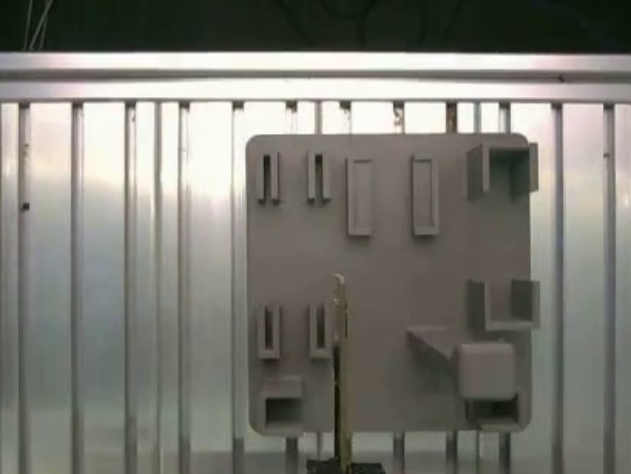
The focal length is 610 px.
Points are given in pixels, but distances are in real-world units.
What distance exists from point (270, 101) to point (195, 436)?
255 mm

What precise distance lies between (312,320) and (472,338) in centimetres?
12.1

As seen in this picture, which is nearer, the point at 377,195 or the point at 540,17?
the point at 377,195

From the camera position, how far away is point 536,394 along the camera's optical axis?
45.5cm

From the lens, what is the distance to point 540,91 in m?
0.463

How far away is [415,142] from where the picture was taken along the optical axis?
17.78 inches

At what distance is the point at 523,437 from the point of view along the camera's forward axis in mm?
453

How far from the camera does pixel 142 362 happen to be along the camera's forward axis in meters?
0.448

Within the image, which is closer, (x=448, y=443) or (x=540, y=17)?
(x=448, y=443)

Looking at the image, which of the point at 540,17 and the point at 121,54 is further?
the point at 540,17

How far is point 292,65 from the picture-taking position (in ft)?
1.502

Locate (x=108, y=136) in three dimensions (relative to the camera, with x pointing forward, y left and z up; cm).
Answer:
(45.3, 15.4, 7.4)

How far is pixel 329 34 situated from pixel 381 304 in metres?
0.979

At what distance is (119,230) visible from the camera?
0.450m

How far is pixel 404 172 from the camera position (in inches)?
17.72

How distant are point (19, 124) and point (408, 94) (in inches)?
11.43

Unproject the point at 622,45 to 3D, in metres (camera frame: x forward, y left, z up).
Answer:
(1.321, -0.656, 0.409)

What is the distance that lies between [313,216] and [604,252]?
0.721ft

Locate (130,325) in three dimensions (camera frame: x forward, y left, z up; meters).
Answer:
(0.448, 0.137, -0.065)

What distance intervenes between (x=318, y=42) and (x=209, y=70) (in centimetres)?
89.7

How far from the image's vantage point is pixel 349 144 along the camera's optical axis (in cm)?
45.0
